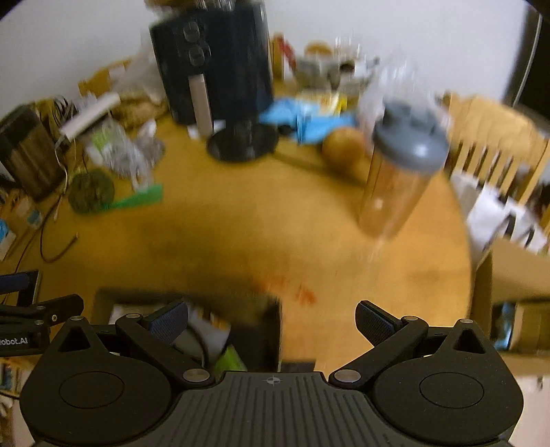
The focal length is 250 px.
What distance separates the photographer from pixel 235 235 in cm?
40.1

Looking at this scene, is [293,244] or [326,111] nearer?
[293,244]

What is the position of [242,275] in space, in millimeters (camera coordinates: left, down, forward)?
(41, 48, 362)

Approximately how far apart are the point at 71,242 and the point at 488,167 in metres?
0.882

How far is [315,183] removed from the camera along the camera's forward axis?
17.69 inches

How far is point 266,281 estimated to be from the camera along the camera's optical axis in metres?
0.353

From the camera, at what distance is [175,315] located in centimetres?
10.8

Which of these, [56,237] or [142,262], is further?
[56,237]

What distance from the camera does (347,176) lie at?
44.9 centimetres

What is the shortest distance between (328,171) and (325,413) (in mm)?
461

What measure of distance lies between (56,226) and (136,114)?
1.071 ft

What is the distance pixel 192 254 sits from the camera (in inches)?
15.26

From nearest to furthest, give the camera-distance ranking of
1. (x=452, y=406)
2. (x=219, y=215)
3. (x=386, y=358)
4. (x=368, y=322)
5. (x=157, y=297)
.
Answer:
(x=452, y=406), (x=386, y=358), (x=368, y=322), (x=157, y=297), (x=219, y=215)

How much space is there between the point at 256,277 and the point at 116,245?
266mm

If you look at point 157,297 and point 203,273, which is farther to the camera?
point 203,273

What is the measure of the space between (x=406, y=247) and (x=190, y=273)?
12.86 inches

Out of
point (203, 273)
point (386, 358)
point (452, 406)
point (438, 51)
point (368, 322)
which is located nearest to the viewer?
point (452, 406)

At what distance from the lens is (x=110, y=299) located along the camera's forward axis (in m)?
0.292

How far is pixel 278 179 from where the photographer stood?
462 millimetres

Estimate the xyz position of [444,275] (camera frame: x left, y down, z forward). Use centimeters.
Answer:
(-25.9, 5.2, 32.5)

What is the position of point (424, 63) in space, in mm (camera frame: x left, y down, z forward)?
(-455, -529, 536)

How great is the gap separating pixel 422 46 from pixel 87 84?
3.821ft

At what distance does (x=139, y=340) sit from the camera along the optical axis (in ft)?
0.229
